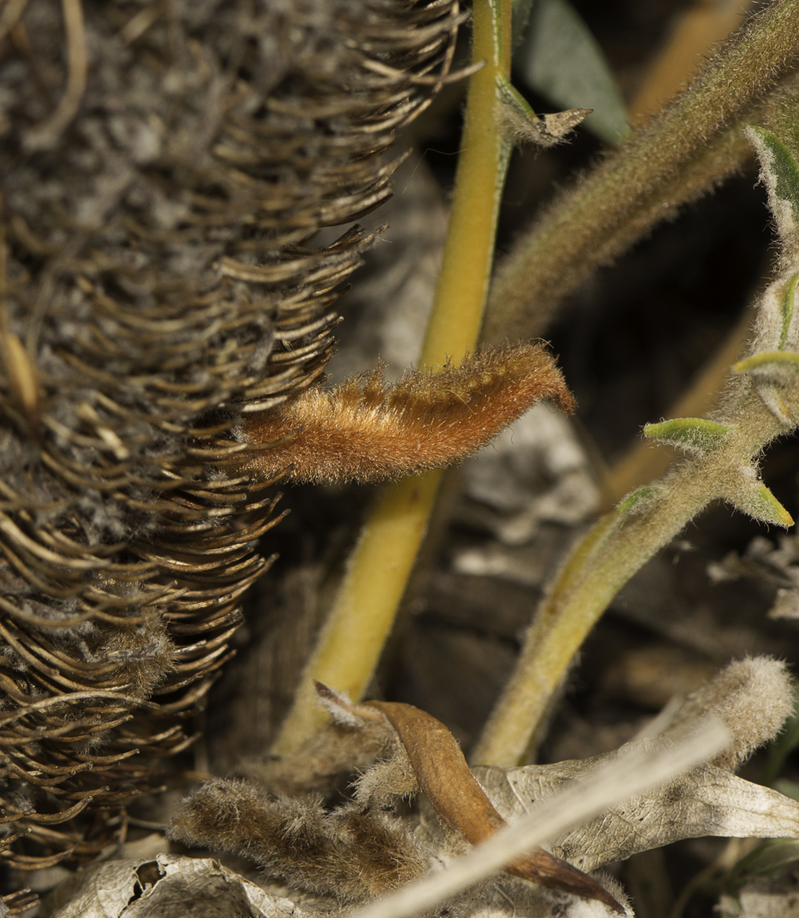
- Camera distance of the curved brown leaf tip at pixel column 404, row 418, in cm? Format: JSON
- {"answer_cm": 12.5}
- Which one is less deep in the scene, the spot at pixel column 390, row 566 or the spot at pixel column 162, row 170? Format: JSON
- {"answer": "spot at pixel column 162, row 170"}
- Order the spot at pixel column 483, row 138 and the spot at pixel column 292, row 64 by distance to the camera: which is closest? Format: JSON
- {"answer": "spot at pixel column 292, row 64"}
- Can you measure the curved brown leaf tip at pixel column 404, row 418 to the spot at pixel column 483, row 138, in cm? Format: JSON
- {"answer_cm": 3.5}
